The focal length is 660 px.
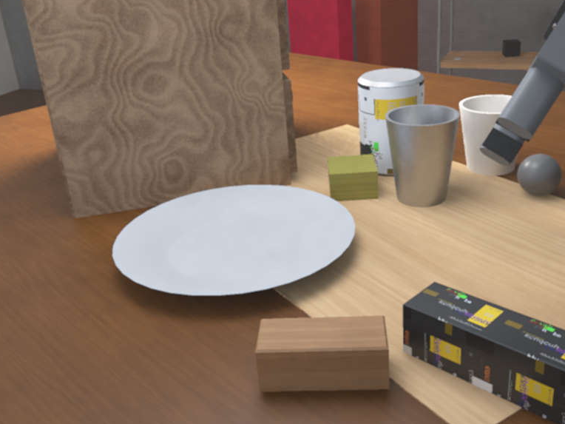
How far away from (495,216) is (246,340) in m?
0.296

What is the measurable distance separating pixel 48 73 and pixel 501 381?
0.508m

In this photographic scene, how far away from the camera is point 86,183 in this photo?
713mm

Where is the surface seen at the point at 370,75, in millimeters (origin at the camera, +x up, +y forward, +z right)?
(155, 751, 100)

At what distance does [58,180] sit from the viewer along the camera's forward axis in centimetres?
84.1

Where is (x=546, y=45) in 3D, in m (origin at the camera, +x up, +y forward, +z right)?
(0.097, 0.383, 0.154)

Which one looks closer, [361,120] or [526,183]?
[526,183]

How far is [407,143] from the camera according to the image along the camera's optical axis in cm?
64.8

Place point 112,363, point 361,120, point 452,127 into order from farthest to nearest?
point 361,120, point 452,127, point 112,363

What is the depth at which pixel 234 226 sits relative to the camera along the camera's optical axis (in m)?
0.664

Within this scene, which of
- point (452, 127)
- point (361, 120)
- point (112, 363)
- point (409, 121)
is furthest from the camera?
point (361, 120)

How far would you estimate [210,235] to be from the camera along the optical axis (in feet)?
2.134

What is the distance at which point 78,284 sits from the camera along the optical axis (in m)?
0.594

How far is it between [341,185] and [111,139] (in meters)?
0.248

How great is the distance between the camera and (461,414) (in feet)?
1.331

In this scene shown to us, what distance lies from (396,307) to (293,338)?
118mm

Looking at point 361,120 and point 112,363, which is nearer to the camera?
point 112,363

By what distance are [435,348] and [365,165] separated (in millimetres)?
307

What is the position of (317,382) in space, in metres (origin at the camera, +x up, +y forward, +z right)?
(-0.111, 0.431, 0.023)

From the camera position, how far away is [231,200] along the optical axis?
27.68 inches

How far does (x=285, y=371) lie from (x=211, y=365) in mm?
69

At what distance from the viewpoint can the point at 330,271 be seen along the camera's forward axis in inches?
22.66

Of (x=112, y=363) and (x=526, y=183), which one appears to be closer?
(x=112, y=363)
